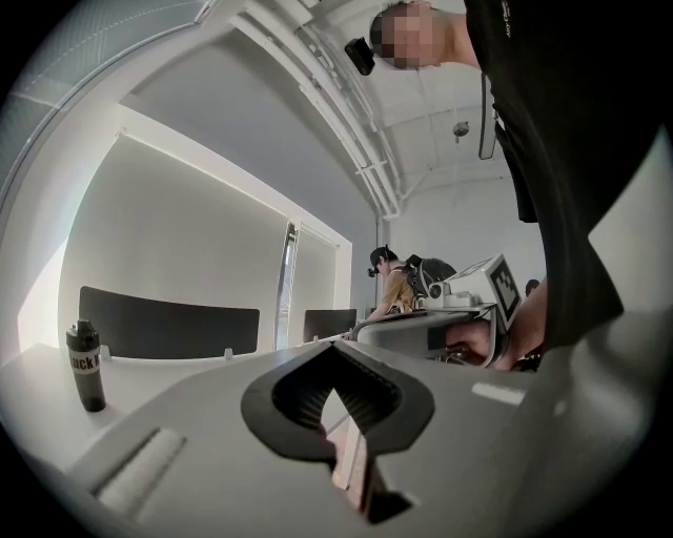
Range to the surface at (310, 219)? 137.2 cm.
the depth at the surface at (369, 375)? 6.8 cm.
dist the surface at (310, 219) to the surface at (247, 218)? 57.4 cm.
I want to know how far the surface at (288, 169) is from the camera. 107.7 cm.
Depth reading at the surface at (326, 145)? 151.0 cm.
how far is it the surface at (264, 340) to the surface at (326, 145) 197.9 cm.
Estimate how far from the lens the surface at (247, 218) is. 93.1 cm.
